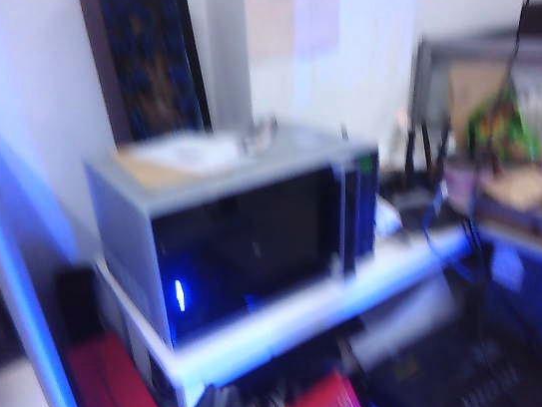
proximity winner pixel (337, 44) vs pixel (243, 368) = pixel (243, 368)
pixel (498, 231) distance from lens = 102.0 centimeters
pixel (359, 295)–pixel (243, 368) distance = 27.8 centimeters
depth reading for pixel (337, 110) = 131.8 centimeters
Euclidean distance pixel (337, 44) to pixel (208, 180) = 71.5 centimeters
